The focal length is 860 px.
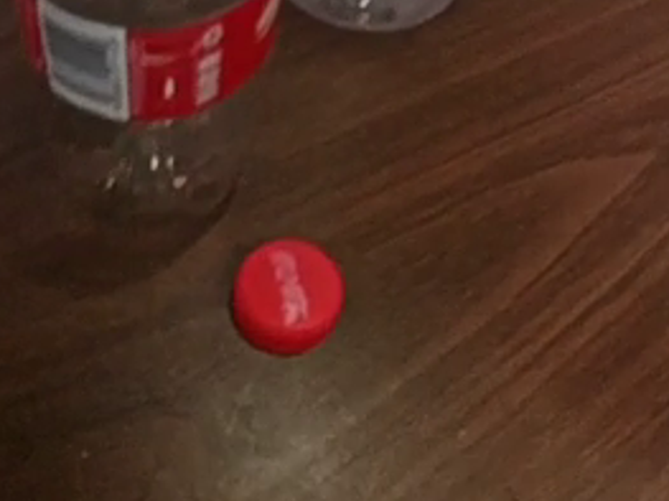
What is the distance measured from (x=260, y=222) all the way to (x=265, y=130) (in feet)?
0.104

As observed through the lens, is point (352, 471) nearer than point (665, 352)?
Yes

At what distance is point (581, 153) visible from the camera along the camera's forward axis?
282mm

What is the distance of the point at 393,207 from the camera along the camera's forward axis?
0.260m

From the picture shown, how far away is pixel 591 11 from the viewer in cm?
31.2

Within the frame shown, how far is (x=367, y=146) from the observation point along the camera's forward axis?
0.879 feet

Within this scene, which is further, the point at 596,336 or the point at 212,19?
the point at 596,336

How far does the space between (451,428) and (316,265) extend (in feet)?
0.194

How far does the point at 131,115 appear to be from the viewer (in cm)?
17.9

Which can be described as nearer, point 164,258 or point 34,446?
point 34,446

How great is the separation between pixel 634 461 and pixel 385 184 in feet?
0.373

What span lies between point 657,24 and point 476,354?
164mm

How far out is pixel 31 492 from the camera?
207 mm

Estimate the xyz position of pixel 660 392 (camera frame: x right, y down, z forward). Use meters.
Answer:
(0.100, 0.045, 0.250)

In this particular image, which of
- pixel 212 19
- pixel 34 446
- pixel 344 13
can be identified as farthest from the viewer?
pixel 344 13

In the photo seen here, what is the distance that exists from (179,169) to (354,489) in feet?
0.314

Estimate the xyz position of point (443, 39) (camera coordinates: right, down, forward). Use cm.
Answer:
(3.9, -7.4, 29.2)

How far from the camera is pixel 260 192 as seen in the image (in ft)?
0.835

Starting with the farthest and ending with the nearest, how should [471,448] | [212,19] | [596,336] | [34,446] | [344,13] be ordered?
1. [344,13]
2. [596,336]
3. [471,448]
4. [34,446]
5. [212,19]

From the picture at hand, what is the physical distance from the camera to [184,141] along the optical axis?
19.8 centimetres

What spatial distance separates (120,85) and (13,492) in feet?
0.365

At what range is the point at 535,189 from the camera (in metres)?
0.272

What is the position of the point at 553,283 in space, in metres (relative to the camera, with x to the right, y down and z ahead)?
(0.067, 0.011, 0.259)
